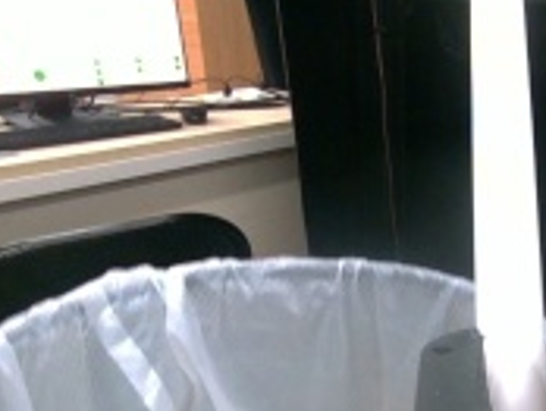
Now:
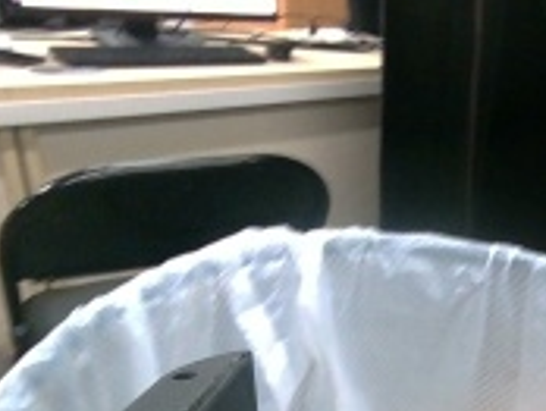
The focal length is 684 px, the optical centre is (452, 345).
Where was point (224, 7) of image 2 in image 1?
[135, 79]
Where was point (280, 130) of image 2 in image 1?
[203, 190]
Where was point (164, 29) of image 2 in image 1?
[79, 106]
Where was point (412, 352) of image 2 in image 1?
[284, 366]
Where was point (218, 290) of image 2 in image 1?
[88, 327]
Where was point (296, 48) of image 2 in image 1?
[212, 110]
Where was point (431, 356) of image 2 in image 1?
[302, 366]
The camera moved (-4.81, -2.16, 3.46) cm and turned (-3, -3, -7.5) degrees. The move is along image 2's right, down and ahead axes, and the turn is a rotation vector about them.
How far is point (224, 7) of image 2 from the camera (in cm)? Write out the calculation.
In image 1: (135, 79)
Lens distortion: small
Without the rotation = (135, 79) rotated by (3, 3, 7.5) degrees = (210, 6)
Disparity in x = 210 - 224 = -14 px
Pixels from centre = 210 - 452 = -242 px
Depth = (focal length * move right - pixels from centre * move ahead) / disparity = (684 * (-4.81) - (-242) * 3.46) / (-14) = (-3290.04 - (-837.32)) / (-14) = -2452.72 / (-14) = 175.2 cm
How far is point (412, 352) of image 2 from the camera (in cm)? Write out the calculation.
In image 1: (284, 366)
Lens distortion: small
Without the rotation = (284, 366) rotated by (3, 3, 7.5) degrees = (322, 311)
Disparity in x = 322 - 412 = -90 px
Pixels from centre = 322 - 452 = -130 px
Depth = (focal length * move right - pixels from centre * move ahead) / disparity = (684 * (-4.81) - (-130) * 3.46) / (-90) = (-3290.04 - (-449.8)) / (-90) = -2840.24 / (-90) = 31.6 cm
